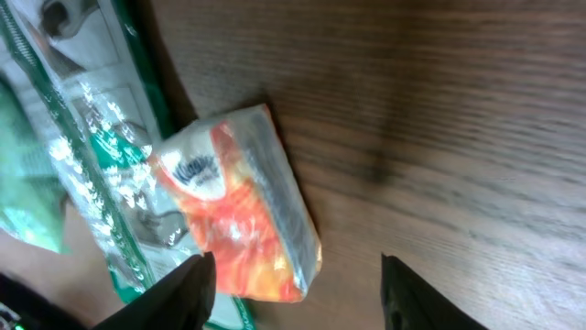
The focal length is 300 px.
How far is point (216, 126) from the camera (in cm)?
9.7
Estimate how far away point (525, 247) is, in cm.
9.6
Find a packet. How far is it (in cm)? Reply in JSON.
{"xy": [221, 165], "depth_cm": 10.0}
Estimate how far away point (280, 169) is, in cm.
11.4
